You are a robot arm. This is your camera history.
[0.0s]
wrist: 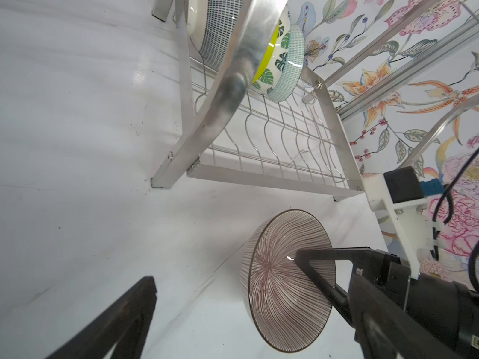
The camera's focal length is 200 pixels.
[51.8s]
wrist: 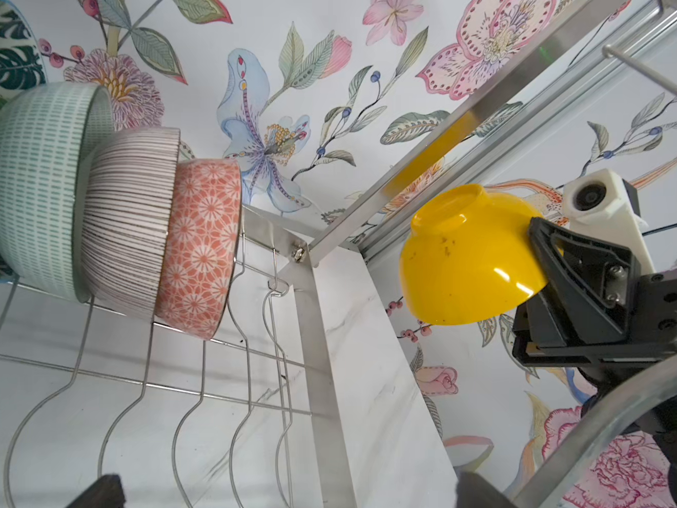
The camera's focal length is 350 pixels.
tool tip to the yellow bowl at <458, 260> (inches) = 7.6
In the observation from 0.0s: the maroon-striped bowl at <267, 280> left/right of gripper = right
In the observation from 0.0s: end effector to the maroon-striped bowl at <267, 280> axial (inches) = 3.3
